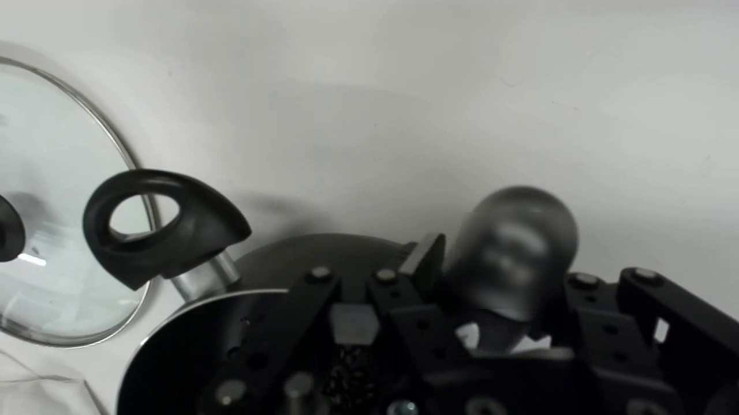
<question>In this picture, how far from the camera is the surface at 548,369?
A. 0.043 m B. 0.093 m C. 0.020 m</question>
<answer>B</answer>
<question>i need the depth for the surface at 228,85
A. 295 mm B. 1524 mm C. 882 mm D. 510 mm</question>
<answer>A</answer>
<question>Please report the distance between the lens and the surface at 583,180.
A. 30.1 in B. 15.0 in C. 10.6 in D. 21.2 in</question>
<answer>C</answer>
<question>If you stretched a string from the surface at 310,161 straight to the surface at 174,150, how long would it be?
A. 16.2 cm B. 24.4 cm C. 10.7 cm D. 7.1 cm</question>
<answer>C</answer>
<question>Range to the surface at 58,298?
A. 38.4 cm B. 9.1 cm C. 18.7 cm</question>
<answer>A</answer>
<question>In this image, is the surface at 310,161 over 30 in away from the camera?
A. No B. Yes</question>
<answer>A</answer>
